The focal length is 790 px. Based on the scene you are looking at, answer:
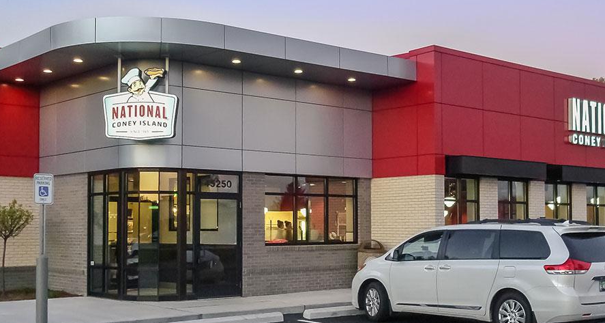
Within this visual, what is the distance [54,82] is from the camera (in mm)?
19741

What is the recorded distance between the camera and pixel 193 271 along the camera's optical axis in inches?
683

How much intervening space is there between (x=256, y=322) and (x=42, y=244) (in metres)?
3.97

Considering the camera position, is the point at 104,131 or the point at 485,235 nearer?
the point at 485,235

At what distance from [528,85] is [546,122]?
1.31 m

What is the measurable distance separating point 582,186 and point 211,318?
537 inches

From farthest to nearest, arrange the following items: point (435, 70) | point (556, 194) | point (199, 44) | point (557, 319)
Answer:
point (556, 194)
point (435, 70)
point (199, 44)
point (557, 319)

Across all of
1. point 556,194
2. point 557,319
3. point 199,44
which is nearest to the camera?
point 557,319

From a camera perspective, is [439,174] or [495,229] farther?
[439,174]

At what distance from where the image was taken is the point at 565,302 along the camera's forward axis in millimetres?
11472

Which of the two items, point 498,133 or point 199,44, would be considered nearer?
point 199,44

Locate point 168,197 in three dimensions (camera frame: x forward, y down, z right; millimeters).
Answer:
(17317, 769, -2891)

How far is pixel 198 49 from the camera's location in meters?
16.4

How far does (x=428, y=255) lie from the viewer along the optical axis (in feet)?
44.7

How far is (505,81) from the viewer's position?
20.9 meters

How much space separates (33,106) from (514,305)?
527 inches

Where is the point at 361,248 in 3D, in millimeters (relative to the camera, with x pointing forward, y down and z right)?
(19964, 2206, 1500)

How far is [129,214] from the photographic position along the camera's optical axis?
17.5 meters

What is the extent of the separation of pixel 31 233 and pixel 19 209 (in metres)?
1.35

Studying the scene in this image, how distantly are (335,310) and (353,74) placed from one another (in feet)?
20.4

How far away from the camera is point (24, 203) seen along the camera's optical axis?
19.9 metres

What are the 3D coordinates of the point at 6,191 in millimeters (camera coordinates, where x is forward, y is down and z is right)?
(19596, 731, -7179)

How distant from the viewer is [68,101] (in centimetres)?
1923
